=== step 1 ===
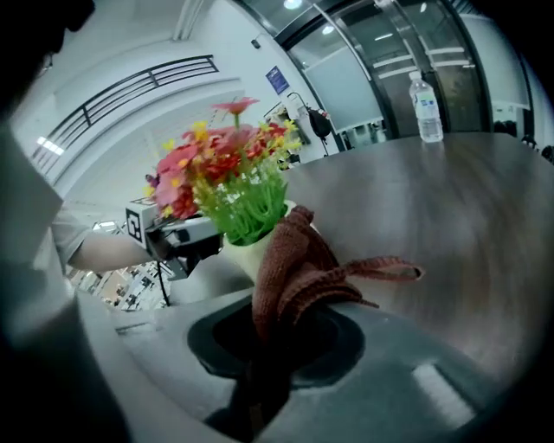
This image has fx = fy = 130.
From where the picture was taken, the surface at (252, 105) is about 208 cm away.
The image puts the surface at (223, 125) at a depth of 294 cm.
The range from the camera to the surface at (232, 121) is 269 cm.
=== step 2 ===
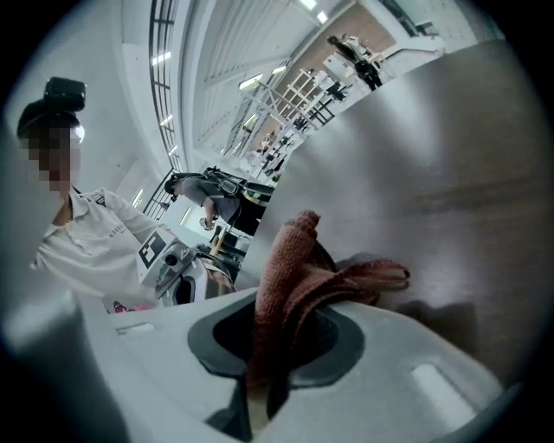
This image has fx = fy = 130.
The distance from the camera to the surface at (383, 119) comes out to 15 cm.
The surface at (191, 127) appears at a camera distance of 220 cm.
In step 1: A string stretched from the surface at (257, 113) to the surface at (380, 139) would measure 233 cm.
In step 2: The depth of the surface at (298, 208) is 26 cm.
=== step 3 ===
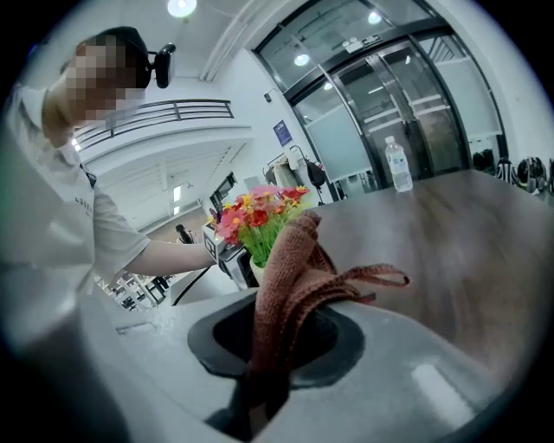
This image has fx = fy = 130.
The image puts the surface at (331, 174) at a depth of 240 cm.
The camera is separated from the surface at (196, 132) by 184 cm.
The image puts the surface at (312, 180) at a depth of 200 cm.
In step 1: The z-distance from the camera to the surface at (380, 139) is 161 cm.
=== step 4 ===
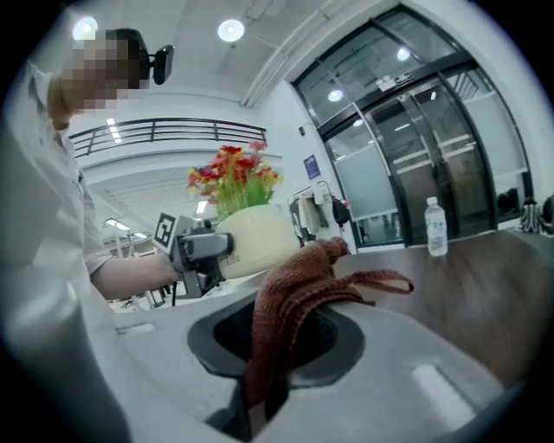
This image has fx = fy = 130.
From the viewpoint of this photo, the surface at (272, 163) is 282 cm away.
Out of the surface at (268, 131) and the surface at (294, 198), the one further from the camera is the surface at (268, 131).
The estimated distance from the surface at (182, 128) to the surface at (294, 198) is 276 cm.
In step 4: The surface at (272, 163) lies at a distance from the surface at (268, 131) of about 117 cm.
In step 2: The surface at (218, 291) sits 17 cm from the camera.
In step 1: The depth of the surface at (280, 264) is 7 cm.
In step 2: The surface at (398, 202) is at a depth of 10 cm.
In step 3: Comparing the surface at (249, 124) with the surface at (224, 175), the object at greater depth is the surface at (224, 175).
